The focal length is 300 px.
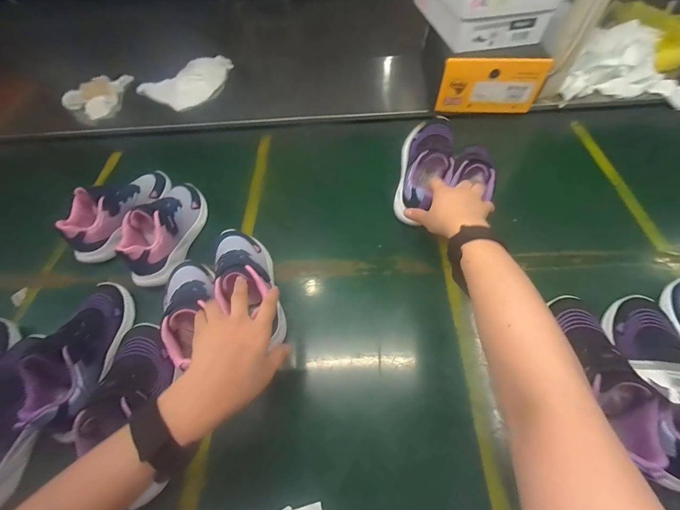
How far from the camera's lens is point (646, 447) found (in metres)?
0.303

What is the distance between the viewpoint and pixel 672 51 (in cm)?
71.7

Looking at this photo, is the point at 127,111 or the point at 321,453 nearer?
the point at 321,453

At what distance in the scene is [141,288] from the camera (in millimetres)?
484

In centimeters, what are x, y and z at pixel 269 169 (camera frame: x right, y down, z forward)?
(-15.8, -19.3, 67.6)

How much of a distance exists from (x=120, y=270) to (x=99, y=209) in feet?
0.366

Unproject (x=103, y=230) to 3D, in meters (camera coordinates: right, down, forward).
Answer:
(-0.405, -0.041, 0.514)

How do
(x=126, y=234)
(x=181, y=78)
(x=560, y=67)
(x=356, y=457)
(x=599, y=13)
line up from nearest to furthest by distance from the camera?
1. (x=356, y=457)
2. (x=126, y=234)
3. (x=599, y=13)
4. (x=560, y=67)
5. (x=181, y=78)

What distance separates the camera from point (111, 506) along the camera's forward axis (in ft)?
0.723

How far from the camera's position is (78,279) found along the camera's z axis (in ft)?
1.708

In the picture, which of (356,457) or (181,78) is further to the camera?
(181,78)

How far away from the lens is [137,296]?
482mm

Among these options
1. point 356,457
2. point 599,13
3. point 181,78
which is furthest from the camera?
point 181,78

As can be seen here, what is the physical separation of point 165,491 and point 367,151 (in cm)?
72.2

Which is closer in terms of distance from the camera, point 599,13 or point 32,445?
point 32,445

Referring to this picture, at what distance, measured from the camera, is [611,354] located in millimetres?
335

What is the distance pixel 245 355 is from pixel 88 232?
40.3 centimetres

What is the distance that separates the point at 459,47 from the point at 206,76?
0.667 m

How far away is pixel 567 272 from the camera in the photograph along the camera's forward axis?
0.485 meters

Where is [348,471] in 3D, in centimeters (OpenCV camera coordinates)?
(1.0, 25.7, 35.6)

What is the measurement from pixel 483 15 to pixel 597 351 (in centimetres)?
58.7

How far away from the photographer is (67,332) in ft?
1.294

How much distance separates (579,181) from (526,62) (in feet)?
1.000
